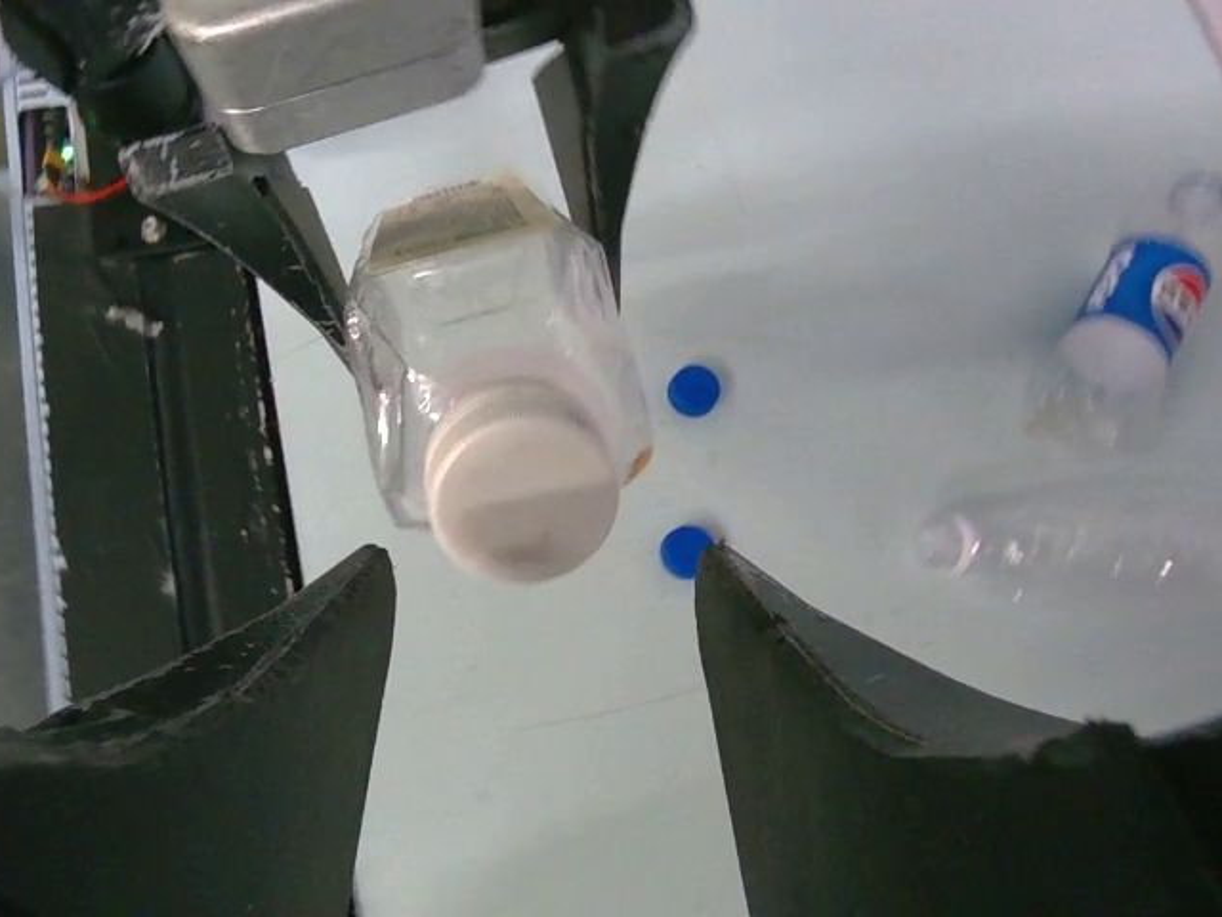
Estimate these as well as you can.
Putting the blue cap seen at column 692, row 386 into the spot the bottle seen at column 501, row 392 currently occupies means moving it which way in the image, left or right? left
If the gripper drifted off the bottle seen at column 501, row 392 and ended up over the blue cap seen at column 692, row 386, which way did it drift, right or left? right
